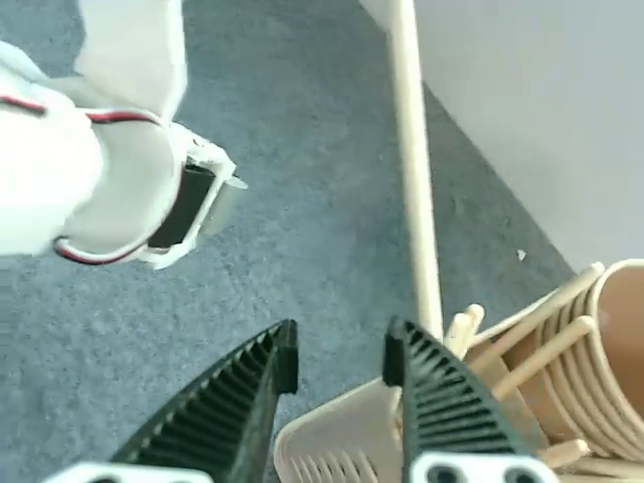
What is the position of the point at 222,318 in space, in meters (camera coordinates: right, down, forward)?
(-0.078, 0.053, 0.314)

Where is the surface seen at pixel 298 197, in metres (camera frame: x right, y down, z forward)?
(-0.033, -0.038, 0.391)

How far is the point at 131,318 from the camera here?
29.2cm

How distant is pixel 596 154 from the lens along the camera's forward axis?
39.5cm

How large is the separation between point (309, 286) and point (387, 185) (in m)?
0.141

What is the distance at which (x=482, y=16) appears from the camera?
1.427 ft

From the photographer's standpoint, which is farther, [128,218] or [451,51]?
[451,51]

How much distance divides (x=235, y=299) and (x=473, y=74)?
1.074 feet

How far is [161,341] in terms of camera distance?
0.292 meters

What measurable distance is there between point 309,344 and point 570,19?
0.340m

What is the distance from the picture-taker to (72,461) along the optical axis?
24.4 cm

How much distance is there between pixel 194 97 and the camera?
0.408m

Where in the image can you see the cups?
(613, 348)

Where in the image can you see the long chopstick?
(414, 170)

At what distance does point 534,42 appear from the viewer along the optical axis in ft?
1.331

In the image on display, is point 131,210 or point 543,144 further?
point 543,144

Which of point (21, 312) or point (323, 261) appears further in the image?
point (323, 261)

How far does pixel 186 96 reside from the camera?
40.5 cm

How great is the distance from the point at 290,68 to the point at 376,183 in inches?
6.18
